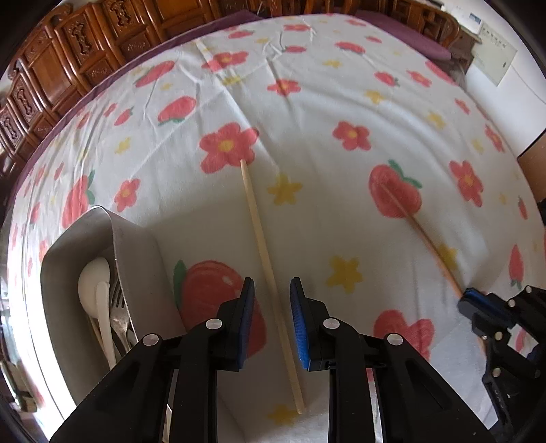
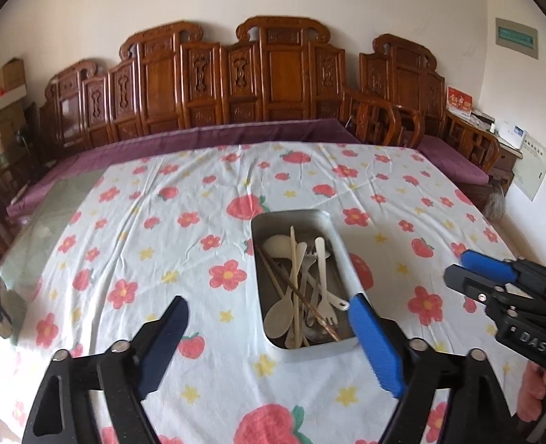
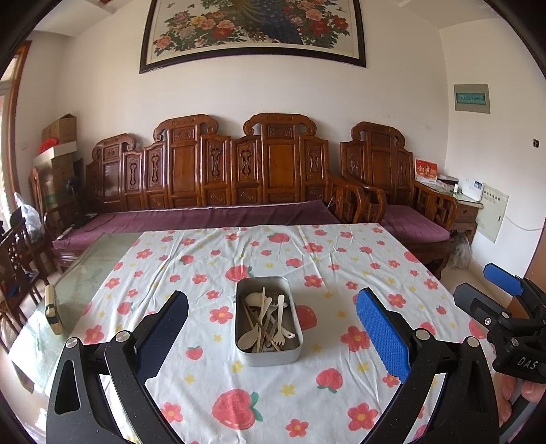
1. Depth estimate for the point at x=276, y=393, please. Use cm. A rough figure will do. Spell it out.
Twenty-eight centimetres.
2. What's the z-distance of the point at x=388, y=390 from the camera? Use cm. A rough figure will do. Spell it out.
Twenty-six centimetres.
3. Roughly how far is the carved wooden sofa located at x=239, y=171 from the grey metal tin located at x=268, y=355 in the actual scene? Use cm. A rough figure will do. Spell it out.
One hundred twenty-nine centimetres.
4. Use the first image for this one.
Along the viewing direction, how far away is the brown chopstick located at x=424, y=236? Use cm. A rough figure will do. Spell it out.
Thirteen centimetres.
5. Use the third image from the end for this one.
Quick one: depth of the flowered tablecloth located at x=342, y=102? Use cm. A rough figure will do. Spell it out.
Seventeen centimetres.
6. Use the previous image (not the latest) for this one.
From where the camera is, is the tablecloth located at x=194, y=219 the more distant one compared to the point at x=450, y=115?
Nope.
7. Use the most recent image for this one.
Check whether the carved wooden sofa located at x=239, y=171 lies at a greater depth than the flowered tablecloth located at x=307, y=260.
Yep.
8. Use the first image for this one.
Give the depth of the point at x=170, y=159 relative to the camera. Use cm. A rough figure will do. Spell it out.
Seventeen centimetres.
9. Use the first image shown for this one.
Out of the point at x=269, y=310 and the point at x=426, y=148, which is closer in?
The point at x=269, y=310.
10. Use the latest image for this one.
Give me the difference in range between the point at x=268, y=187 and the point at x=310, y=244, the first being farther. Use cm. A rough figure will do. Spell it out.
Seventy-one centimetres.
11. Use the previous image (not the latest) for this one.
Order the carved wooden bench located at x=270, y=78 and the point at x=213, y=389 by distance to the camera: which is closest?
The point at x=213, y=389.
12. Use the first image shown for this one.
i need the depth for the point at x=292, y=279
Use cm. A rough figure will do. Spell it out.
Thirteen centimetres.
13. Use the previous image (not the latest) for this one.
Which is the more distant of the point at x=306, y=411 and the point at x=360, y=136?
The point at x=360, y=136.
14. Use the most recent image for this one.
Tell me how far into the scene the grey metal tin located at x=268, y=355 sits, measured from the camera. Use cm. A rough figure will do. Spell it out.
Thirty-one centimetres.
